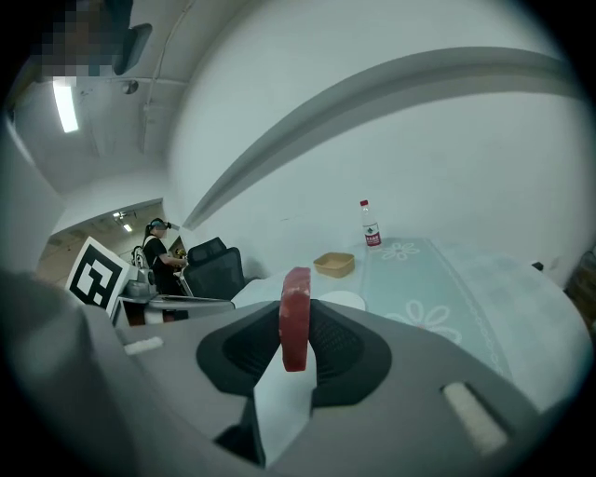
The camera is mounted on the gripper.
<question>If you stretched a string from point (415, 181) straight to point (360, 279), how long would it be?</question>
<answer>51.7 cm</answer>
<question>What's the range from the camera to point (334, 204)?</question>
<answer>77.2 cm</answer>
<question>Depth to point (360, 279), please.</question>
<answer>43.6 cm</answer>
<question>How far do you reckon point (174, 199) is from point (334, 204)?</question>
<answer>299.4 cm</answer>
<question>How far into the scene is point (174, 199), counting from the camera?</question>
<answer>216.4 cm</answer>
